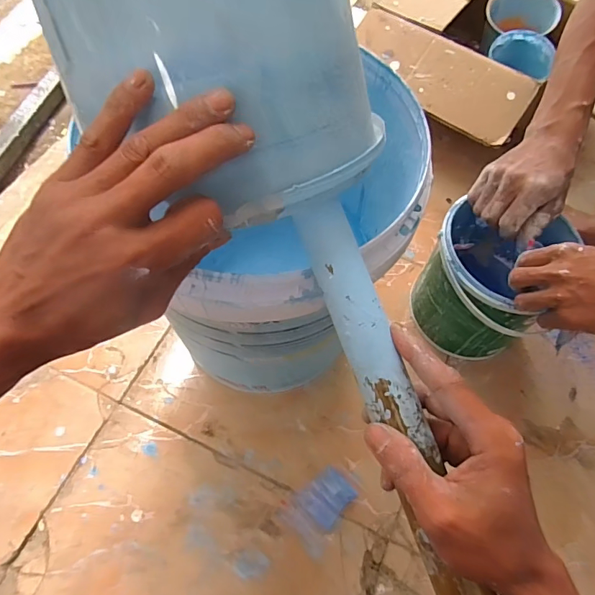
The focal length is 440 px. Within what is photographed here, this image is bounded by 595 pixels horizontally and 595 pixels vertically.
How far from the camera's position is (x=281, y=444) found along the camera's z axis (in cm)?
60.2

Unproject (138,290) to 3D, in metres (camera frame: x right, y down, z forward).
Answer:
(-0.077, -0.004, 0.219)

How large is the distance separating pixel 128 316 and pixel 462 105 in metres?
0.731

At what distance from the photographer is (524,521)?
0.245 metres

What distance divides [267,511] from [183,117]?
503 mm

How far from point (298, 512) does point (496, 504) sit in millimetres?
378

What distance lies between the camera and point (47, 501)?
571mm

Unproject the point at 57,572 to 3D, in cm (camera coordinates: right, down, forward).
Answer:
(-28.0, 32.0, 53.9)

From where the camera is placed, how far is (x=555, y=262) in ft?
1.417

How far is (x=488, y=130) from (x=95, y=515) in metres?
0.821

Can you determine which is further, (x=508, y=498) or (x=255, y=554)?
(x=255, y=554)

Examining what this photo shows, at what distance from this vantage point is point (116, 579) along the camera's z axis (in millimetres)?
538

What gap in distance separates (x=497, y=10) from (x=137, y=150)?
39.15 inches

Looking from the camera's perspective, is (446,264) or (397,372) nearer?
(397,372)

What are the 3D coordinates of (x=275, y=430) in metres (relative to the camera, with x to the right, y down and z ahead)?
(-0.028, 0.178, 0.601)

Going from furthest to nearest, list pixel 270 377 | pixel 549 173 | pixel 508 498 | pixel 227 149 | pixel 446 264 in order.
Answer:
pixel 270 377 > pixel 446 264 > pixel 549 173 > pixel 508 498 > pixel 227 149

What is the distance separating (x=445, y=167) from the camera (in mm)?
889

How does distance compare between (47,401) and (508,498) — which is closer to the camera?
(508,498)

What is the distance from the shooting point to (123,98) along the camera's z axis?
21.3 cm

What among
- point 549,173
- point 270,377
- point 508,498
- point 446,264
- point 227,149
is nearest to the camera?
point 227,149

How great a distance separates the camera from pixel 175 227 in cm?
21.0

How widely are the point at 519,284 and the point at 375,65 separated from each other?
271mm

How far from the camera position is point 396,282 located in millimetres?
730
